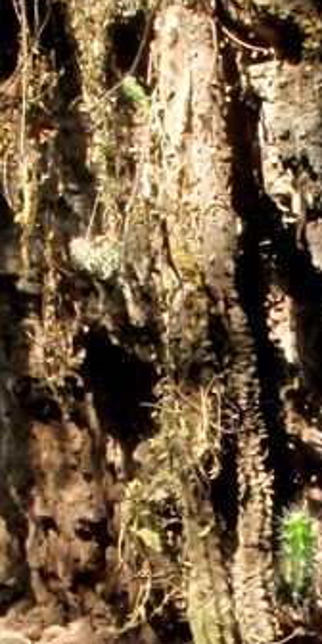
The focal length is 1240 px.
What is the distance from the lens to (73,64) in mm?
3373

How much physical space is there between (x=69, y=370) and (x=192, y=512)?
941 mm

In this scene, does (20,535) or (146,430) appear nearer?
(146,430)

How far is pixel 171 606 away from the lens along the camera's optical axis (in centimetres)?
413

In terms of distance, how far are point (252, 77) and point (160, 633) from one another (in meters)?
2.17

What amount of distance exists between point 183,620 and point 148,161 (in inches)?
66.2

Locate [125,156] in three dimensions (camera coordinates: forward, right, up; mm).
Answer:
(3180, -90, 422)

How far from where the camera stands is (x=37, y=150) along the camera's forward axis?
351 cm

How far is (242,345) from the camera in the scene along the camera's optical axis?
3113mm

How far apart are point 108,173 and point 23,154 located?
30cm

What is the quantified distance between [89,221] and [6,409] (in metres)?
1.34

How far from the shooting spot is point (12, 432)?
15.3 feet

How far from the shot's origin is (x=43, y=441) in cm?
458

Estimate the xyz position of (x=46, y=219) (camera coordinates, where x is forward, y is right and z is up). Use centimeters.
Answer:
(368, -34, 30)

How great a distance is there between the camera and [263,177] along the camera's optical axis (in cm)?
279

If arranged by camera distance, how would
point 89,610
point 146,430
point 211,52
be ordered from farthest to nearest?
point 89,610 → point 146,430 → point 211,52

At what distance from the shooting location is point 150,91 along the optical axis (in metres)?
3.12

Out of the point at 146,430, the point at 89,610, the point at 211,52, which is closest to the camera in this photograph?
the point at 211,52

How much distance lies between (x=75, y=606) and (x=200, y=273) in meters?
1.97

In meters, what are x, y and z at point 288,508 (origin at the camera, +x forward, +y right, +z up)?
(3.34, 0.35, -0.51)

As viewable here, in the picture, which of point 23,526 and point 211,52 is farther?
point 23,526

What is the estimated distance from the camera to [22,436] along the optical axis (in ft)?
15.2

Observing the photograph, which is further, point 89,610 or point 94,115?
point 89,610
